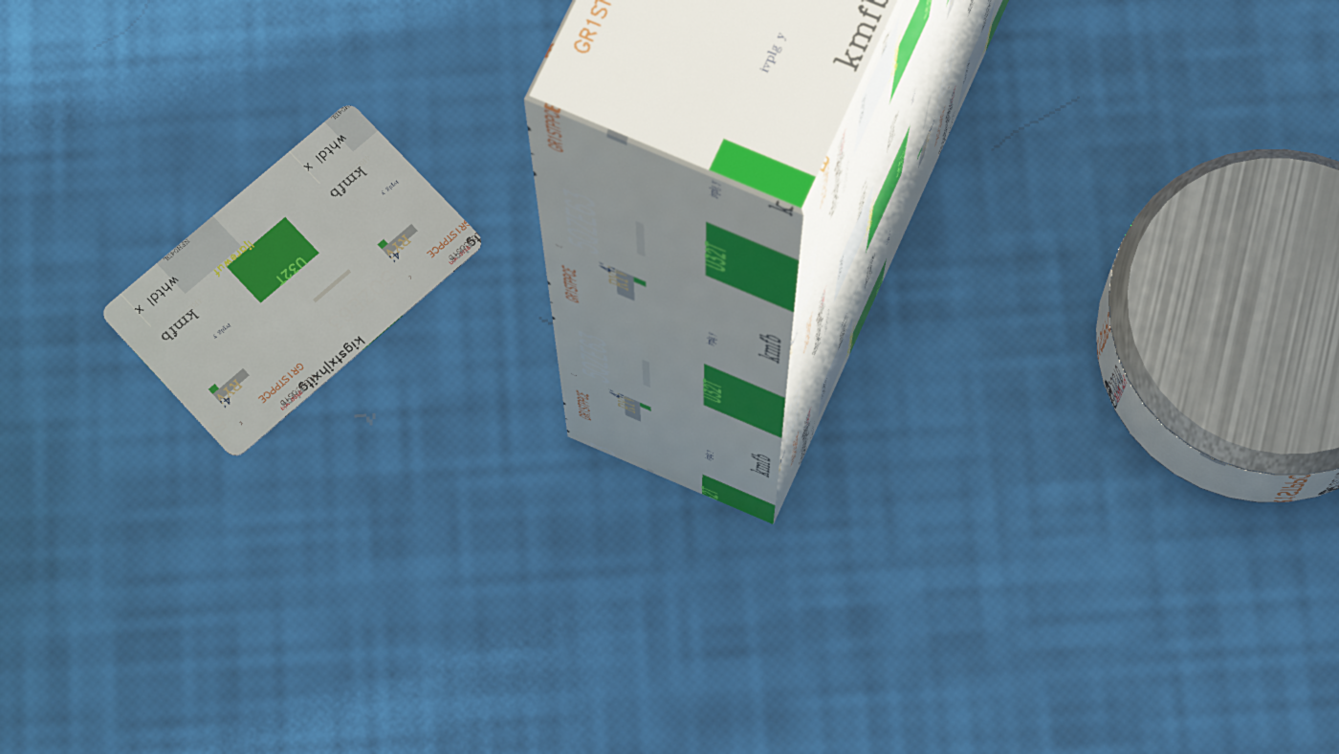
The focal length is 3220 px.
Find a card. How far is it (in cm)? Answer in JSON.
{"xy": [292, 279], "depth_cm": 83.4}
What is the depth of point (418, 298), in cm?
83.2
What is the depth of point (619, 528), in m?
0.814
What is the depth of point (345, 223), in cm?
83.8
